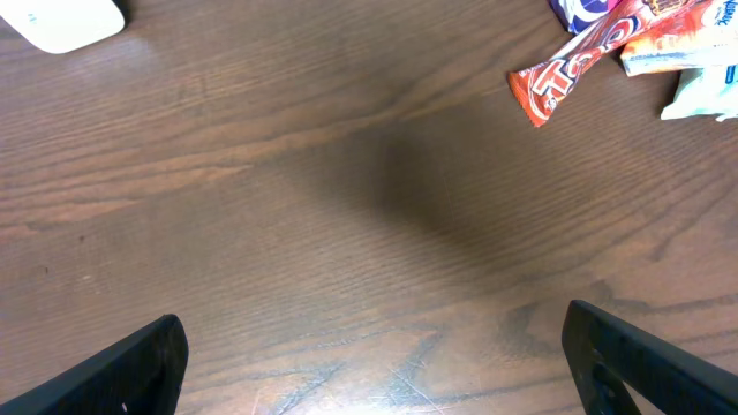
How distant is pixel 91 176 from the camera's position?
0.34 metres

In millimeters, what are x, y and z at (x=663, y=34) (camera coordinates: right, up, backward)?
(241, 139, -299)

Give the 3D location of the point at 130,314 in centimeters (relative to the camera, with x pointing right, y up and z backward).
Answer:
(-19.5, -9.0, -30.8)

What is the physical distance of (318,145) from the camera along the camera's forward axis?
0.34 metres

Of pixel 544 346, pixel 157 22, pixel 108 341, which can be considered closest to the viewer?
pixel 544 346

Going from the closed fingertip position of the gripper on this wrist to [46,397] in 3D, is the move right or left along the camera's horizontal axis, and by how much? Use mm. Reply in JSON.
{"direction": "left", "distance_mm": 52}

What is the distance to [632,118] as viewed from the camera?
32.4cm

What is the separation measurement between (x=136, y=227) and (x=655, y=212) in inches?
17.26

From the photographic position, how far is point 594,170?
12.36 inches

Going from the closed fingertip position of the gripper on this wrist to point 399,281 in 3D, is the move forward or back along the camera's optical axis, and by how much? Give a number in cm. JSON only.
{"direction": "forward", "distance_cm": 20.5}

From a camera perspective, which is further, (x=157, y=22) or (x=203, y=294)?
(x=157, y=22)

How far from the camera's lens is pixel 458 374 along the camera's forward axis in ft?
0.92

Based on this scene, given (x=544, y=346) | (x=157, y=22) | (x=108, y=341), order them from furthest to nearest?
1. (x=157, y=22)
2. (x=108, y=341)
3. (x=544, y=346)

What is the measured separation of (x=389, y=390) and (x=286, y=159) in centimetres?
20.8

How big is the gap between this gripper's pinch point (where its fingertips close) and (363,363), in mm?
209

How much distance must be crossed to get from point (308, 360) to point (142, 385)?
0.743ft

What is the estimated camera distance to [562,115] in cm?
32.9

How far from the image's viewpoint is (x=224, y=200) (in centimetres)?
32.9

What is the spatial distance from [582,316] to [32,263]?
41.7 cm

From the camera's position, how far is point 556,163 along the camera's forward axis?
31.8 centimetres

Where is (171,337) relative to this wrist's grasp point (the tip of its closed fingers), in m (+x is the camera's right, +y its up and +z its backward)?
(-0.046, 0.003, 0.006)

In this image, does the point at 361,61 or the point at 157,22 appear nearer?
the point at 361,61

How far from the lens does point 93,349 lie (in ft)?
0.99

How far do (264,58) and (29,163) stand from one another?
9.59 inches

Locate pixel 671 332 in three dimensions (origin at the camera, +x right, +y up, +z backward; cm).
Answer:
(22.9, -9.5, -27.8)

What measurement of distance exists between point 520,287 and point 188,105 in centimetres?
33.9

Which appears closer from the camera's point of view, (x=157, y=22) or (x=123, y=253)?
(x=123, y=253)
